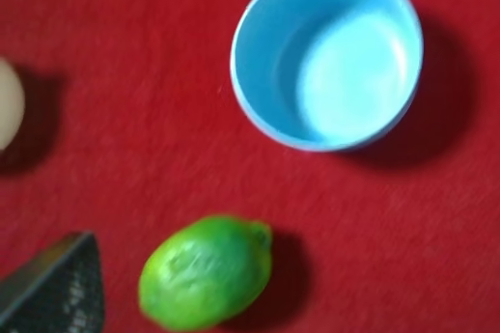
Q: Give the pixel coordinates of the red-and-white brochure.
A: No red-and-white brochure in this image
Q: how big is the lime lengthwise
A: 8.7 cm
